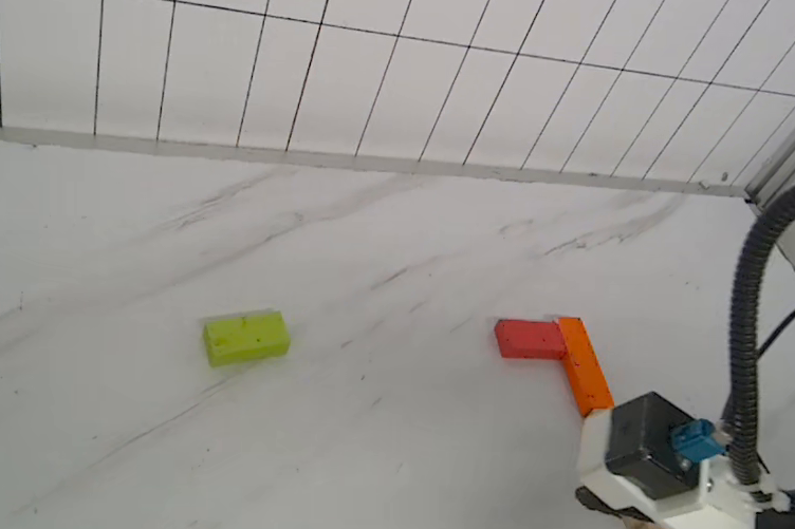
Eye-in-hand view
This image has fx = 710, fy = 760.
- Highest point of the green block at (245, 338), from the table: 0.6 inches
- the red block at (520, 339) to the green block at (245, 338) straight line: 9.5 inches
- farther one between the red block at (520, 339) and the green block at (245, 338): The red block
